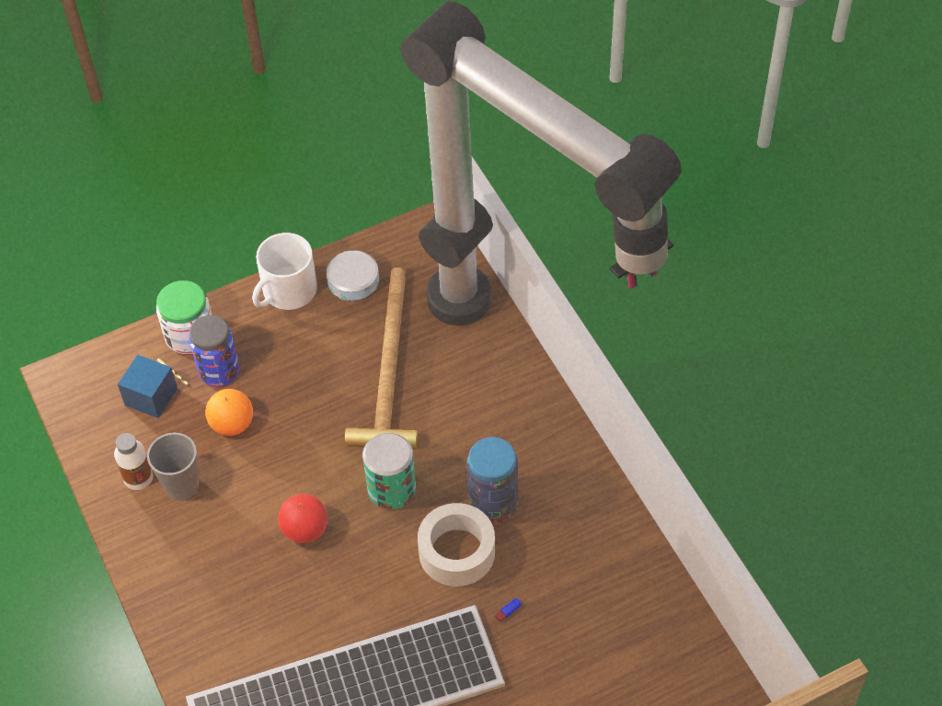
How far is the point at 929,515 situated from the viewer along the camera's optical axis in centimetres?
338.6

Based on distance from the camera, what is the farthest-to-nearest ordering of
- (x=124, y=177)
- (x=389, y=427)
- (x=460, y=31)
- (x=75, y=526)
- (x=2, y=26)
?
(x=2, y=26) > (x=124, y=177) > (x=75, y=526) > (x=389, y=427) > (x=460, y=31)

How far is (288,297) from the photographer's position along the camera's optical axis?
2.85 metres

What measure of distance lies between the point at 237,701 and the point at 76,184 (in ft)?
5.77

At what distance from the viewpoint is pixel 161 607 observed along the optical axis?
2.58m

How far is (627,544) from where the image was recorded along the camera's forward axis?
2.62m

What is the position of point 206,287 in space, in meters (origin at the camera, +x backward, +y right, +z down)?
(-3.734, -0.563, -0.140)

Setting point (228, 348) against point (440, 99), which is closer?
point (440, 99)

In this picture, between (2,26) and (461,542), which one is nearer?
(461,542)

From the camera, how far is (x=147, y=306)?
3709 millimetres

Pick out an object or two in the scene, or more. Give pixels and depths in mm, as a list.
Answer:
- can [352, 276]: 2871 mm
- cup [175, 464]: 2688 mm

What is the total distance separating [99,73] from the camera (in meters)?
4.09

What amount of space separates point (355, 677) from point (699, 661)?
1.616 ft

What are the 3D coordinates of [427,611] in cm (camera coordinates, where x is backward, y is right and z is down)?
(-256.6, -6.4, 37.9)

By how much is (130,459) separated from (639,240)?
84.2cm

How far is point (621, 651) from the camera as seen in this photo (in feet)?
8.28

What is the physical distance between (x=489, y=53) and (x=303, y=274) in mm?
614

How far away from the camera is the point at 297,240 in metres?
2.86
